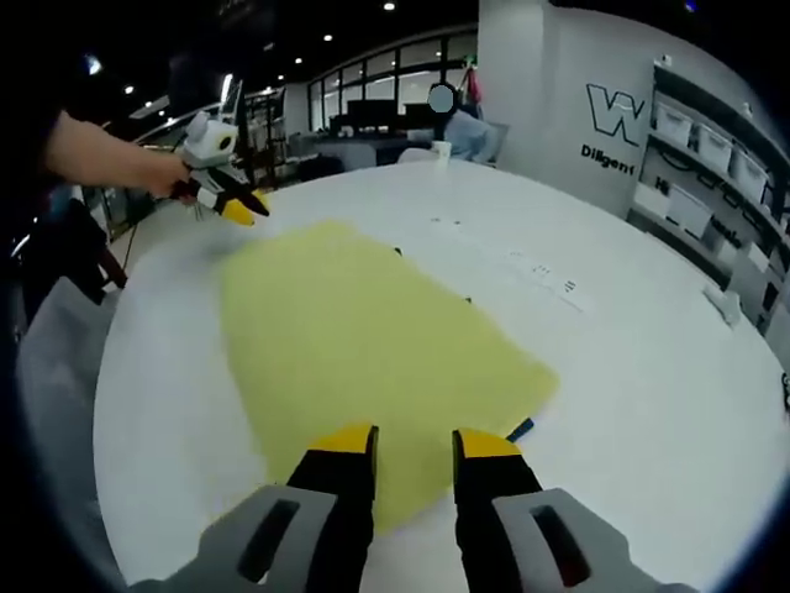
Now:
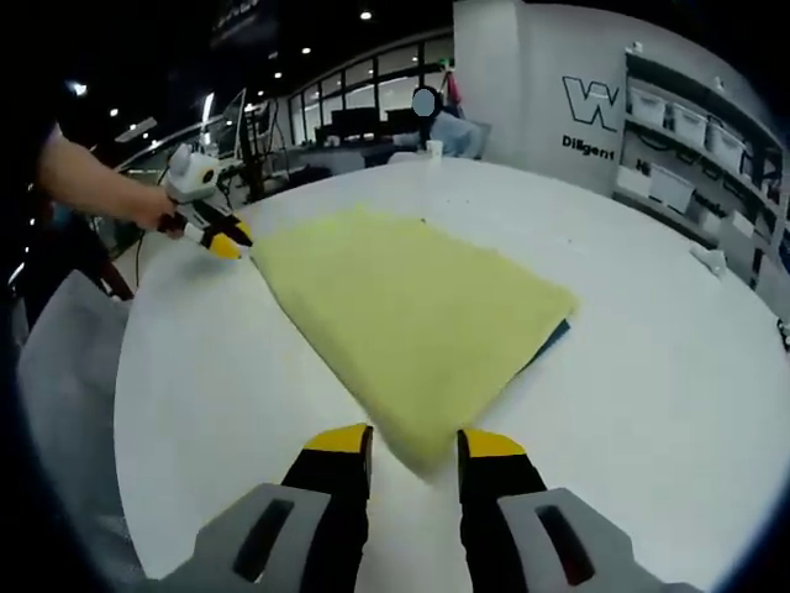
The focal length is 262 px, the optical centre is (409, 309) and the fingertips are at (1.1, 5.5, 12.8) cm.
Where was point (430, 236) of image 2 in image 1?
[407, 277]
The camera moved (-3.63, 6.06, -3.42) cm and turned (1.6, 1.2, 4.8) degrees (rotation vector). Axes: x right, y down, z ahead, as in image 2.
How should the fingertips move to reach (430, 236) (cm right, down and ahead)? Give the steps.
Match in image 1: (407, 277)
Lens distortion: small
Without the rotation = (407, 277) rotated by (-1.6, -1.2, -4.8) degrees = (399, 285)
Shift in y = 285 - 236 = 49 px
Pixels from centre = 285 - 309 = -24 px
Depth = (focal length × move down - pixels from centre × move ahead) / shift = (262 × 6.06 - (-24) × (-3.42)) / 49 = (1587.72 - 82.08) / 49 = 1505.64 / 49 = 30.7 cm
Right of the camera ≈ 2.6 cm
Down from the camera ≈ -8.9 cm
From the fingertips = (right, down, depth) - fingertips = (2.6, -8.9, 30.7) - (1.1, 5.5, 12.8) = (1.5, -14.4, 17.9) cm
Would closing now pinch that exact spot? no
